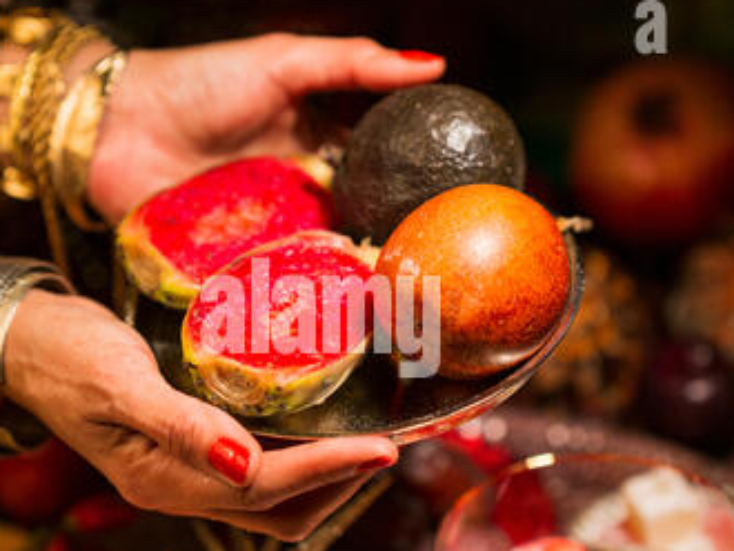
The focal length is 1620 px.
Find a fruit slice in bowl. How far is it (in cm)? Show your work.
Location: (219, 223)
Edge pixels: (125, 265), (328, 169)
Span in pixels = sqrt((328 - 125)**2 + (265 - 169)**2) = 225 px
Actual span ~ 8.5 cm
Distance from the camera = focal length * actual span / span in pixels = 1620 * 8.5 / 225 = 61.2 cm
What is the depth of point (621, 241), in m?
0.925
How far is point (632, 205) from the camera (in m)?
0.904
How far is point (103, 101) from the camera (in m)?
0.673
